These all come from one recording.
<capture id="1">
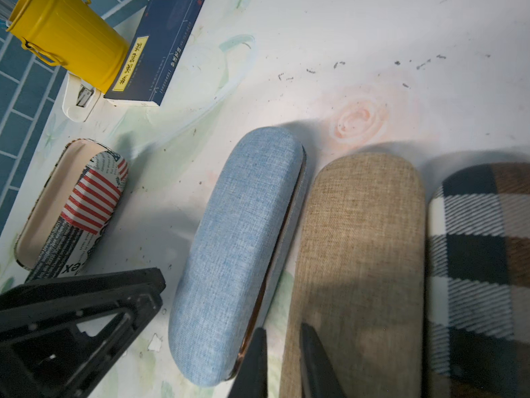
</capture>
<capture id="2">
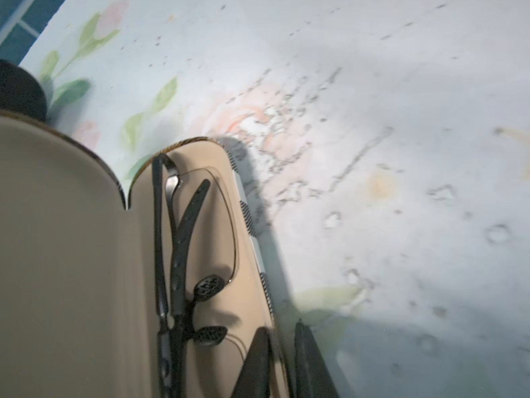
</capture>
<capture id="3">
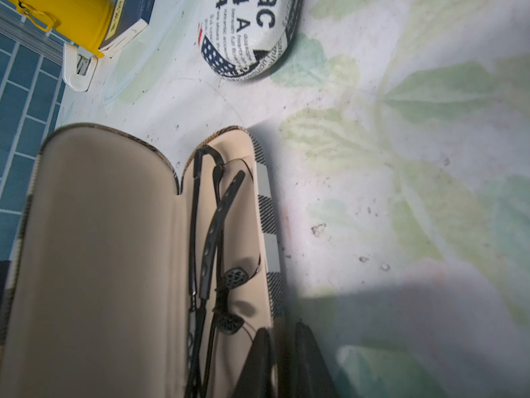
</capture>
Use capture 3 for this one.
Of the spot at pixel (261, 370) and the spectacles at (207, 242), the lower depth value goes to the spot at pixel (261, 370).
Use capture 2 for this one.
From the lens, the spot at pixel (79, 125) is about 7.9 inches away.
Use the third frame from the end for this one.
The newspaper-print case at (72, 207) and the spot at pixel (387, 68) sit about 11.9 inches from each other.
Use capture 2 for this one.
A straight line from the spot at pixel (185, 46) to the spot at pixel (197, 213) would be 5.3 inches long.
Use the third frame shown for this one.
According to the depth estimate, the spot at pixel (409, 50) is 3.8 inches from the camera.
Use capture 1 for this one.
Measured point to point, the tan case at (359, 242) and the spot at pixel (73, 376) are 5.4 inches apart.
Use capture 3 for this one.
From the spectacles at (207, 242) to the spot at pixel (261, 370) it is 2.4 inches.
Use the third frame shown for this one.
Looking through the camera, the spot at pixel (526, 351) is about 2.3 inches away.
